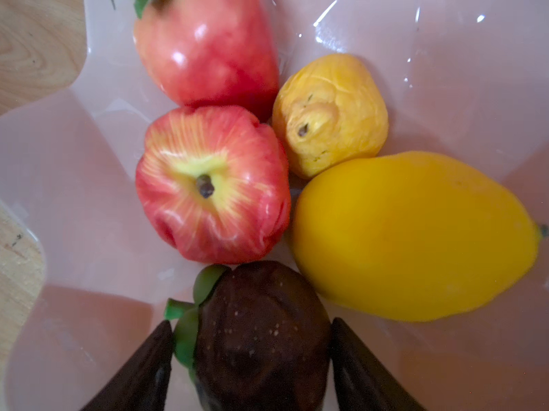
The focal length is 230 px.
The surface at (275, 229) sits 8.9 cm from the camera.
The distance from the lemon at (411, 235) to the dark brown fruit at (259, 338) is 5.8 cm.
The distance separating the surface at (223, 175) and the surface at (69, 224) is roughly 8.7 cm.
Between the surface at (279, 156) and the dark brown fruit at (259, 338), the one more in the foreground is the dark brown fruit at (259, 338).
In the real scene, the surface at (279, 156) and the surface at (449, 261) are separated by 6.5 cm, point to point.
